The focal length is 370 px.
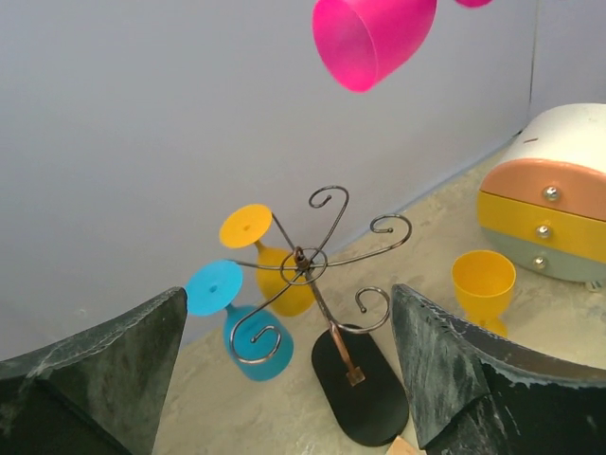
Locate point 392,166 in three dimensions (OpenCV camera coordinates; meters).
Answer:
(0.196, -0.149, 0.853)

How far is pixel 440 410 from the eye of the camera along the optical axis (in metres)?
0.095

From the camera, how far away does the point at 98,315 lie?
70.3 cm

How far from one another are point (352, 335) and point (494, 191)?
0.350m

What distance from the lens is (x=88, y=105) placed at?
0.536m

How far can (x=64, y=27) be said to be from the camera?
484mm

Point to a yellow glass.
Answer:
(280,283)

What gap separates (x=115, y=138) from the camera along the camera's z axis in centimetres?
57.3

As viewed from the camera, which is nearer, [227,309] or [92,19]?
[227,309]

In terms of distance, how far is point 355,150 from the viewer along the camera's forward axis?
2.576ft

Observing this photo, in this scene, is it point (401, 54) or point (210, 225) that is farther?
point (210, 225)

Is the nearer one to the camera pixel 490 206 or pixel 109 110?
pixel 109 110

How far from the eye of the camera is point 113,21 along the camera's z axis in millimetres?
503

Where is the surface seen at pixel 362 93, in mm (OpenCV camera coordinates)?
(108, -272, 729)

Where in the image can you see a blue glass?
[256, 347]

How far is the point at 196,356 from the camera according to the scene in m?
0.787

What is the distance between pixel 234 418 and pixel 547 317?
57.1 cm

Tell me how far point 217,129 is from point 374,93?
0.325 meters

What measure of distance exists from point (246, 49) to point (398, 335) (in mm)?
585
